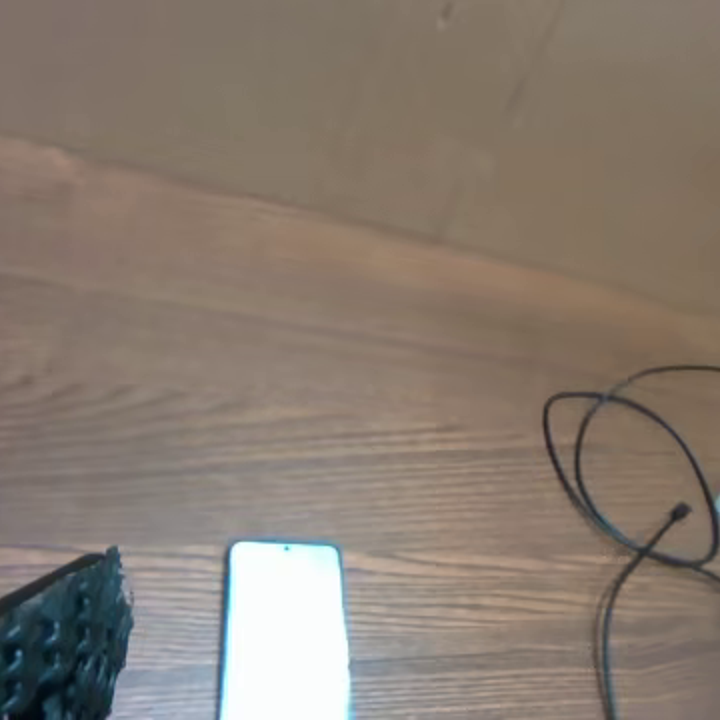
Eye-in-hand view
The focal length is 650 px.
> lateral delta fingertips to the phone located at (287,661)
left 0.091 m
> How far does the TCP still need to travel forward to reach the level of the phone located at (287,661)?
0.202 m
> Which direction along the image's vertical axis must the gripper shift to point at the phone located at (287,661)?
down
